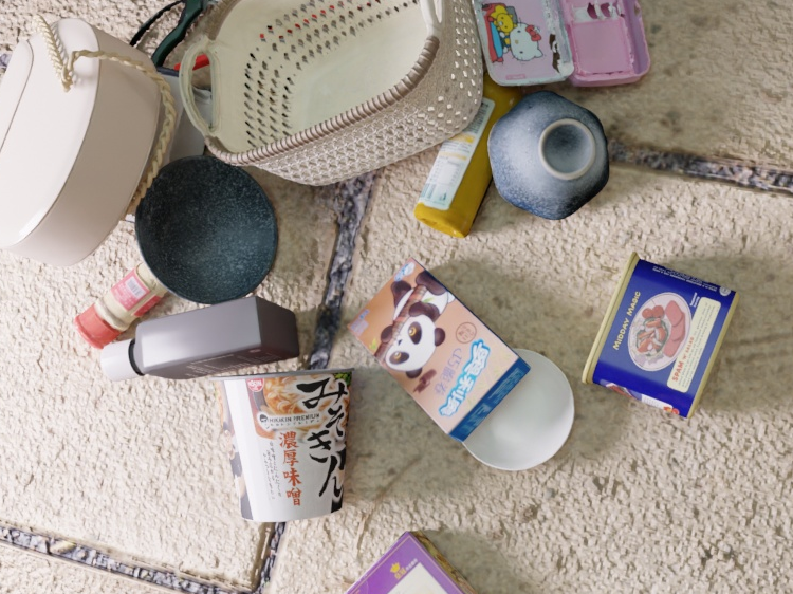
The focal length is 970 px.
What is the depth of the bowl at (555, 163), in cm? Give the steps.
Edge pixels: (548, 91), (548, 219)
Physical span ≈ 10.9 cm
Span in pixels = 219 − 91 = 128 px
Depth = focal length × physical span / span in pixels = 970 × 10.9 / 128 = 82.6 cm
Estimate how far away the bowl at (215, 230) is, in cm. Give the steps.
Edge pixels: (205, 156), (206, 305)
Physical span ≈ 13.9 cm
Span in pixels = √((206 − 205)² + (305 − 156)²) = 149 px
Depth = focal length × physical span / span in pixels = 970 × 13.9 / 149 = 90.5 cm
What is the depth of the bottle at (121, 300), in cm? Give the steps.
Edge pixels: (83, 338), (155, 277)
Physical span ≈ 9.1 cm
Span in pixels = √((155 − 83)² + (338 − 277)²) = 94 px
Depth = focal length × physical span / span in pixels = 970 × 9.1 / 94 = 93.9 cm
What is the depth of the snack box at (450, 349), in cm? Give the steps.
Edge pixels: (375, 294), (495, 406)
Physical span ≈ 14.1 cm
Span in pixels = √((495 − 375)² + (406 − 294)²) = 164 px
Depth = focal length × physical span / span in pixels = 970 × 14.1 / 164 = 83.4 cm
